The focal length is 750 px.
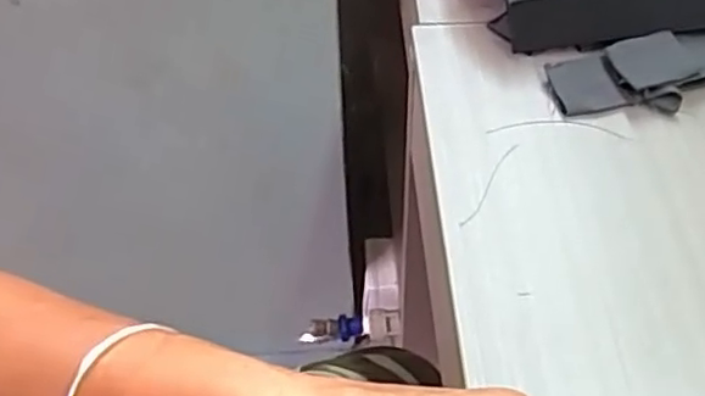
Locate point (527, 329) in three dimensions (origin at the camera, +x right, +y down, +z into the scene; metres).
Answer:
(0.094, 0.070, 0.394)

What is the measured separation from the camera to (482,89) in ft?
1.668

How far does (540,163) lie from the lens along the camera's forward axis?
1.516ft

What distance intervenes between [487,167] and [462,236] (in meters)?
0.054

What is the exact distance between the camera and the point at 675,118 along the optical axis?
481 mm

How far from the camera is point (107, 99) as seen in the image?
0.747m

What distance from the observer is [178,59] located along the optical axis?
713mm

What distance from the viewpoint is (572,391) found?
1.223ft

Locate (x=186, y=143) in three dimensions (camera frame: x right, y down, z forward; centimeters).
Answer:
(-16.1, -5.4, 77.3)

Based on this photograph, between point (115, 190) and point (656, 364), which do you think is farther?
point (115, 190)

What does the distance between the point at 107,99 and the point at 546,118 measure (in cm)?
44.2

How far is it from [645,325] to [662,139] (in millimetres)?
141

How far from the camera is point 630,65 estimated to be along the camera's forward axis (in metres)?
0.489

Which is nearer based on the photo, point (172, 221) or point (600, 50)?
point (600, 50)

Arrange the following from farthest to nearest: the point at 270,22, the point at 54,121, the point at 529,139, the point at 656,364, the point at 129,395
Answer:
the point at 54,121, the point at 270,22, the point at 529,139, the point at 656,364, the point at 129,395

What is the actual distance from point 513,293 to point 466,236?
0.045 metres

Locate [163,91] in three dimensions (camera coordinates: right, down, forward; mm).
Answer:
(-174, -100, 739)

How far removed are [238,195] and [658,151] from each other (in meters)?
0.460

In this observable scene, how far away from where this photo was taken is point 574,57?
516 millimetres

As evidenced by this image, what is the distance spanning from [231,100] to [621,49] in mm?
382

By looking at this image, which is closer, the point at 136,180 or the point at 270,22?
the point at 270,22

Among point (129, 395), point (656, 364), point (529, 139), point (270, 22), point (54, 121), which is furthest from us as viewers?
point (54, 121)

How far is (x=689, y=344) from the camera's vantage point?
384mm
